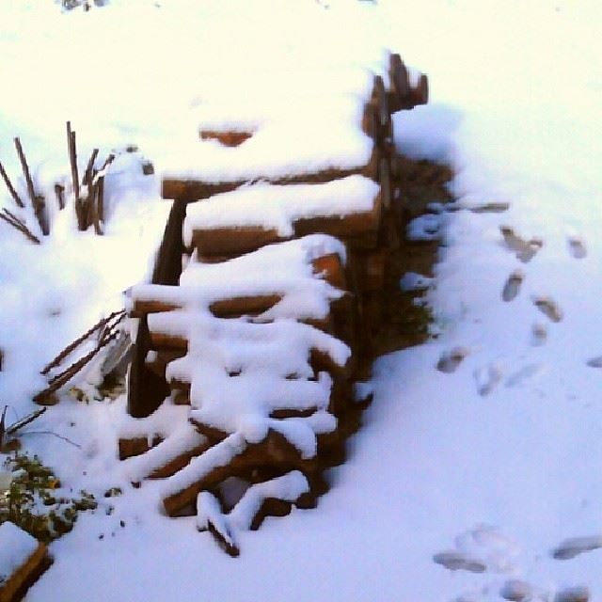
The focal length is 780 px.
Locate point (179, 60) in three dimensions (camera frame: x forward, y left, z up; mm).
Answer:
(6039, 938, 1851)

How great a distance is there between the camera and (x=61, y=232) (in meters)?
4.31

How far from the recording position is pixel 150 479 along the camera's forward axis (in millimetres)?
2893

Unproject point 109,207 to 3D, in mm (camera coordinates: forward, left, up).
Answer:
(4465, 1090, 533)

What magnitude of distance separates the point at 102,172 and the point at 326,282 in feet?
6.77

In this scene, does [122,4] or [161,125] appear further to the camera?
[122,4]

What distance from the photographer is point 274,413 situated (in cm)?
272

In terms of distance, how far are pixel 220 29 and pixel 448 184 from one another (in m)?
3.07

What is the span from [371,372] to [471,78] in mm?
3022

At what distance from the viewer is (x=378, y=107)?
3.65 metres

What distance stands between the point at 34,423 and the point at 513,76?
398 centimetres

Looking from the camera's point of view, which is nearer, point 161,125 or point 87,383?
point 87,383

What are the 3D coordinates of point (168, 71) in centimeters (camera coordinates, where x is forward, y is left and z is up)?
(591, 100, 173)

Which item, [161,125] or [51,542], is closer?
[51,542]

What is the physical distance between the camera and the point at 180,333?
2.89 m

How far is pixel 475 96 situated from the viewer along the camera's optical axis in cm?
522

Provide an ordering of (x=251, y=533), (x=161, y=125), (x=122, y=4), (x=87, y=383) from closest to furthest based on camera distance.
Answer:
(x=251, y=533) → (x=87, y=383) → (x=161, y=125) → (x=122, y=4)

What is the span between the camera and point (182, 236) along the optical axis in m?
3.64

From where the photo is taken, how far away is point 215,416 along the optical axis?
2695mm

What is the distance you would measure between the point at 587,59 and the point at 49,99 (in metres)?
3.84

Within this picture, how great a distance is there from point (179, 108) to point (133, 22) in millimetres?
1717

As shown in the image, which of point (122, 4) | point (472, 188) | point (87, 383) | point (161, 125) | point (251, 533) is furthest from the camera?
point (122, 4)

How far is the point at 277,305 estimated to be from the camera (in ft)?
9.59
